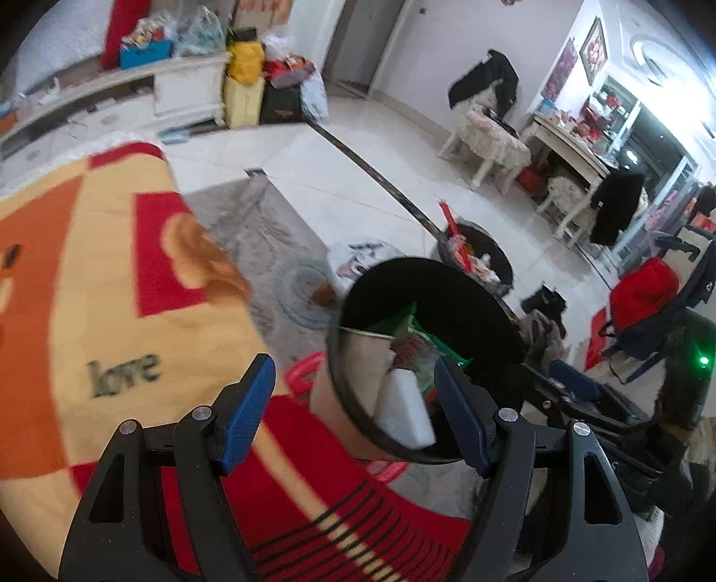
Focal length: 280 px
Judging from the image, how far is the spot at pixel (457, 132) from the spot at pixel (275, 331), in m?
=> About 1.926m.
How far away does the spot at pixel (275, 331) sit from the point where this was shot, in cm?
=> About 71.0cm.
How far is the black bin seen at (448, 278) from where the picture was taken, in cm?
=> About 29.9cm.
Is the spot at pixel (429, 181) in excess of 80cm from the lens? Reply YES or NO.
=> YES.
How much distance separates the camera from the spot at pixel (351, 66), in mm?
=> About 2883mm.
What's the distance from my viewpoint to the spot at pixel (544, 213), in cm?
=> About 216.4cm.
